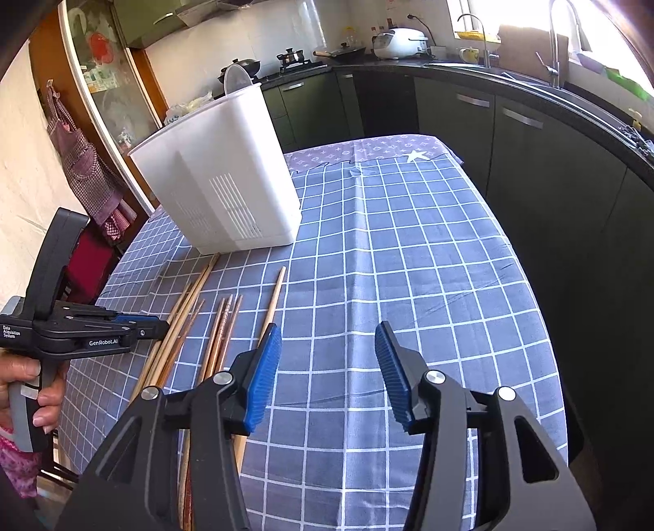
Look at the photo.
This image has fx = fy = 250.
Query: The surface at x=319, y=295 or the surface at x=136, y=172, which one's closer?
Result: the surface at x=319, y=295
Query: From where the camera sits, does the surface at x=311, y=417 lie nearer than the surface at x=474, y=227? Yes or no?
Result: yes
Query: Camera-to-surface at x=315, y=313 range, in inches?
Result: 7.8 inches
Query: Between the surface at x=319, y=295 and the surface at x=474, y=227, what's the distance, in inches?
Result: 6.4 inches
Query: Pick the farther one: the surface at x=274, y=267 or the surface at x=169, y=132.
Result: the surface at x=274, y=267
Query: Measure the straight-line distance from the surface at x=169, y=132 to the surface at x=136, y=172. Use inches.
Result: 50.1 inches
Query: Taking depth into account, what's the distance between the surface at x=274, y=267 and the surface at x=315, y=313, in inches?
Result: 2.8 inches
